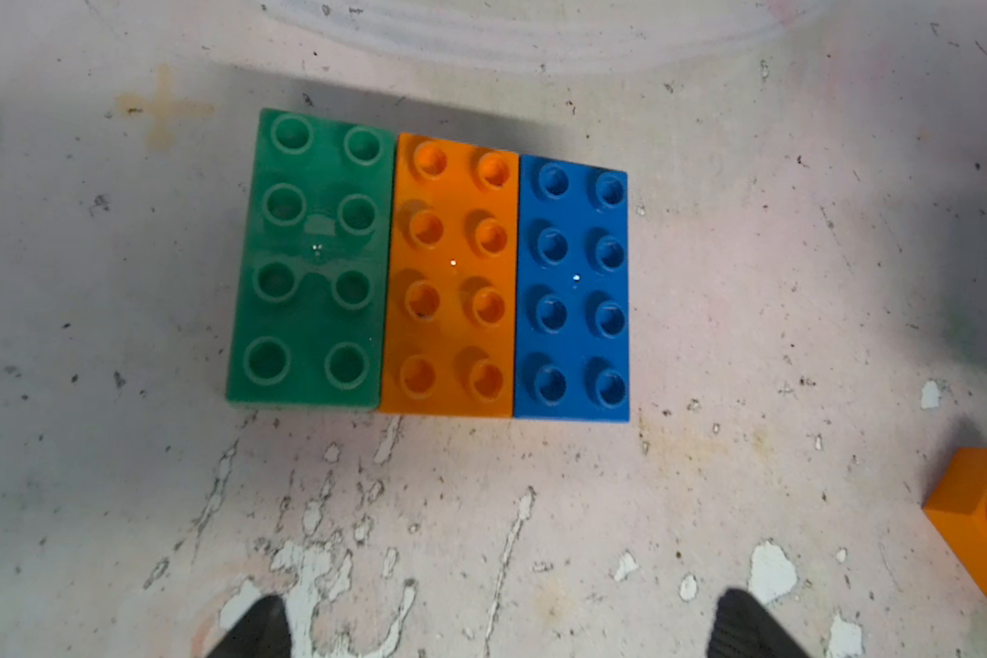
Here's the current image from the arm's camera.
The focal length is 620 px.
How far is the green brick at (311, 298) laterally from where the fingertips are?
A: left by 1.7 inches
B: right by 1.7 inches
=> A
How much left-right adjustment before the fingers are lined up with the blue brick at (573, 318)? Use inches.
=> Right by 0.7 inches.
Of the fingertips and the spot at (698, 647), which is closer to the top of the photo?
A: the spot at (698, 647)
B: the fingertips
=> B
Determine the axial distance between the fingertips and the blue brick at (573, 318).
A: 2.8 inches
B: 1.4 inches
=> A
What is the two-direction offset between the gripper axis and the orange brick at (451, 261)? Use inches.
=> Left by 0.5 inches and up by 0.7 inches.
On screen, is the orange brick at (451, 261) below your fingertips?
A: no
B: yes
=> A
